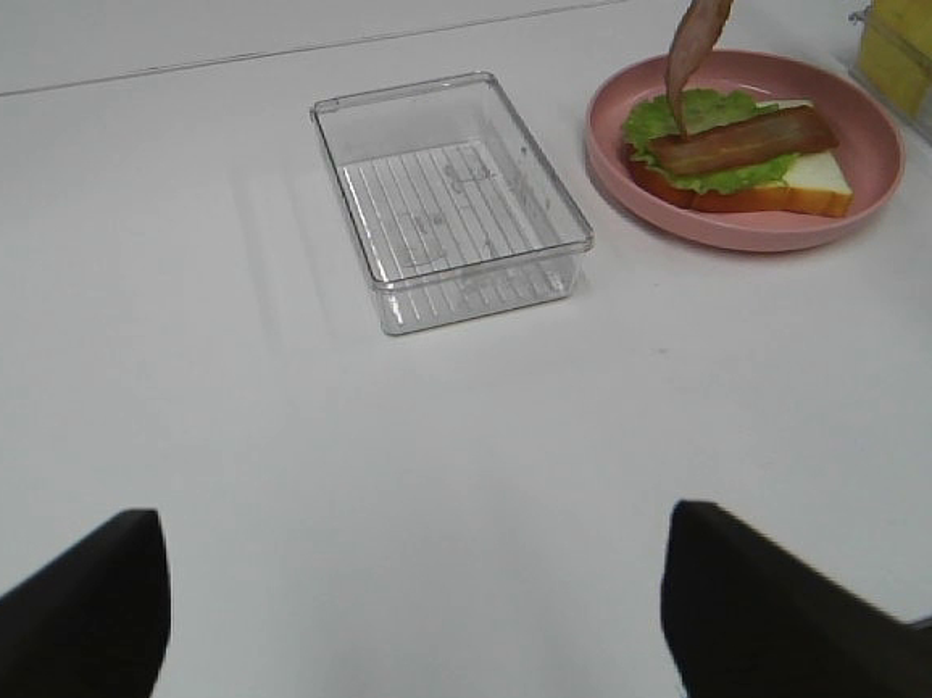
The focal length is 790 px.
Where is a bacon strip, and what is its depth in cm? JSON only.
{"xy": [794, 129], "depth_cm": 53.6}
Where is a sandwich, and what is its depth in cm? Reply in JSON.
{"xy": [744, 153], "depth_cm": 52.7}
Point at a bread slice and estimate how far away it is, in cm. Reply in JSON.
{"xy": [811, 189], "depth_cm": 51.6}
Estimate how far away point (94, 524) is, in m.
0.396
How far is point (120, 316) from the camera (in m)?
0.487
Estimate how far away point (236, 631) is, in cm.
36.0
